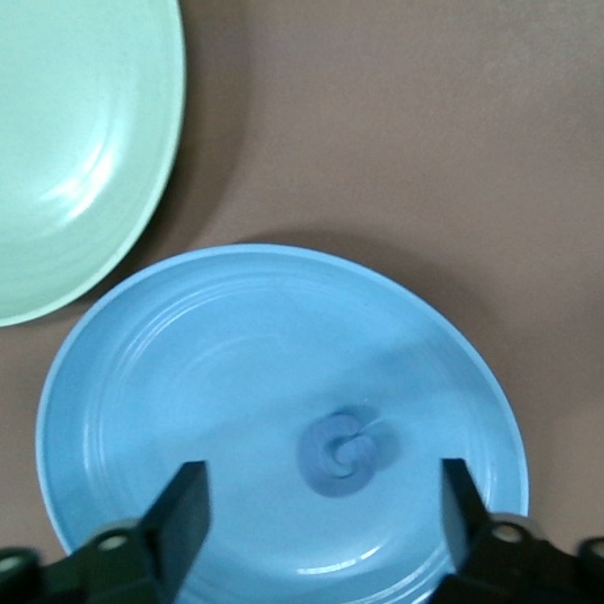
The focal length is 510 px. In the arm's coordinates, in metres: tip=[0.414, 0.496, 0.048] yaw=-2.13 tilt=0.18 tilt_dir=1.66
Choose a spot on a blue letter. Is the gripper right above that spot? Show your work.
Blue letter: pixel (344, 449)
Spot straight below the gripper: (349, 404)
Gap right in the image ≈ -0.002 m
Gap up in the image ≈ -0.021 m
Image right, in the arm's axes = (cos(yaw), sin(yaw)) = (cos(-2.13), sin(-2.13)) = (-0.531, -0.848)
Image up, in the arm's axes = (-sin(yaw), cos(yaw)) = (0.848, -0.531)
Move = gap right × image right + gap up × image up = -0.002 × (-0.531, -0.848) + (-0.021) × (0.848, -0.531) = (-0.017, 0.013) m
New position = tip + move = (0.414, 0.496) + (-0.017, 0.013) = (0.397, 0.509) m
Distance to move = √((-0.017)² + 0.013²) = 0.021 m
Lined up (within 0.02 m)? 0.021 ≥ 0.02, so no
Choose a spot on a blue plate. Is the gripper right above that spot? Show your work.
Blue plate: pixel (197, 369)
Spot straight below the gripper: (349, 404)
Gap right in the image ≈ -0.068 m
Gap up in the image ≈ 0.012 m
Image right, in the arm's axes = (cos(yaw), sin(yaw)) = (cos(-2.13), sin(-2.13)) = (-0.531, -0.848)
Image up, in the arm's axes = (-sin(yaw), cos(yaw)) = (0.848, -0.531)
Move = gap right × image right + gap up × image up = -0.068 × (-0.531, -0.848) + 0.012 × (0.848, -0.531) = (0.046, 0.051) m
New position = tip + move = (0.414, 0.496) + (0.046, 0.051) = (0.460, 0.547) m
Distance to move = √(0.046² + 0.051²) = 0.069 m
Lined up (within 0.02 m)? 0.069 ≥ 0.02, so no
